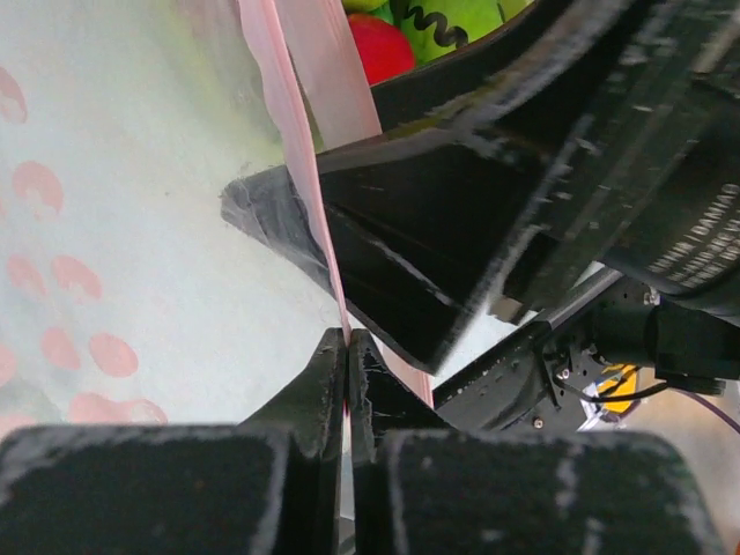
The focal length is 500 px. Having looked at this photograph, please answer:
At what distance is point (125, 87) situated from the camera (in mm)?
297

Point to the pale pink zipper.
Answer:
(291, 109)

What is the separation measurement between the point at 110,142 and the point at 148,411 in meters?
0.164

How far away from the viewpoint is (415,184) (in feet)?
0.399

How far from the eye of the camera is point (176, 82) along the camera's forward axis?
12.32 inches

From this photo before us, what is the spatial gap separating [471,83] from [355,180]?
0.271 ft

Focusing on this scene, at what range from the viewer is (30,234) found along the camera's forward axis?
26.9 centimetres

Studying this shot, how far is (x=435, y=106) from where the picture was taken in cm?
18.8

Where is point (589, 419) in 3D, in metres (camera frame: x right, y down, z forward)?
(0.229, 0.149, 0.526)

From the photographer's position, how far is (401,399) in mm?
93

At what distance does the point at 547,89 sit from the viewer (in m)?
0.103

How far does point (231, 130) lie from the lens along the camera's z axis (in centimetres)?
33.1

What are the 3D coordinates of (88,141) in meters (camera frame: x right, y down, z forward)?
(-0.165, -0.080, 0.285)

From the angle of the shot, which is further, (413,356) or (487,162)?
(413,356)

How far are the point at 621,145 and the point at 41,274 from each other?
290 mm

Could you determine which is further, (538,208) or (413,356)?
(413,356)

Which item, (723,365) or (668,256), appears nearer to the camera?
(668,256)

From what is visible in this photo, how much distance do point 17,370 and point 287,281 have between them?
167 mm
